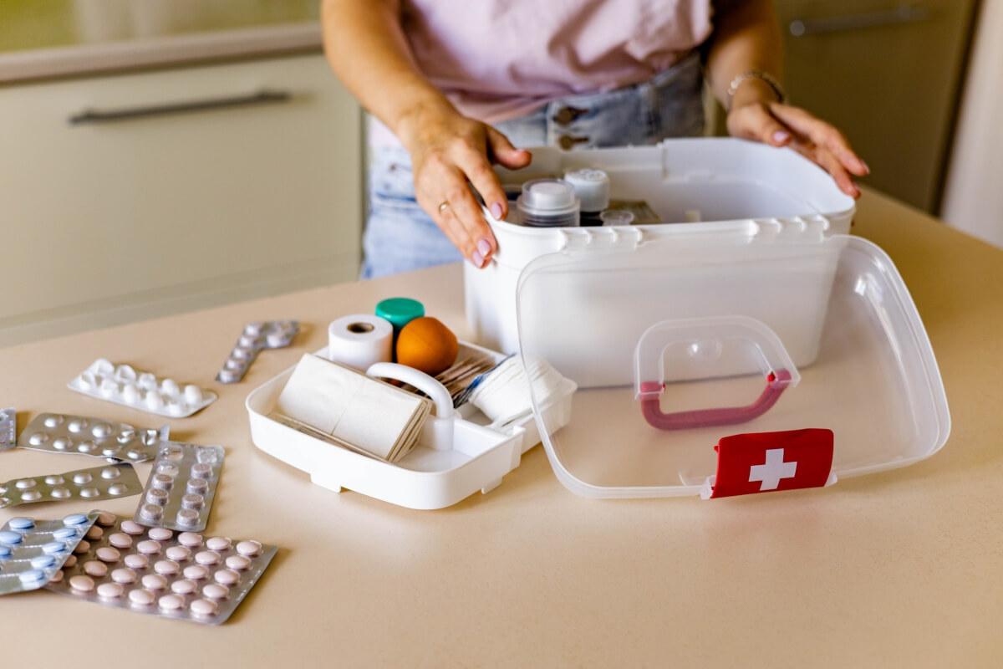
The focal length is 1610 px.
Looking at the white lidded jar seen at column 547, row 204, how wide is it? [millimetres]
That'd be about 49 millimetres.
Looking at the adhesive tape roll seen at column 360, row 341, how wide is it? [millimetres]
That'd be about 50 millimetres.
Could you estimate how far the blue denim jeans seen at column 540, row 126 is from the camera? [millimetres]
Estimated at 1578 millimetres.
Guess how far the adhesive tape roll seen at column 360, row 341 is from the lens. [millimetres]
The camera is 1225 millimetres from the adhesive tape roll seen at column 360, row 341.
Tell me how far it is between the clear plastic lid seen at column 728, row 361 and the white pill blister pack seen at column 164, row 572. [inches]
That's roughly 18.4 inches.
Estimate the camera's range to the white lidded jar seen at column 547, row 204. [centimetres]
Depth: 125.0 centimetres.
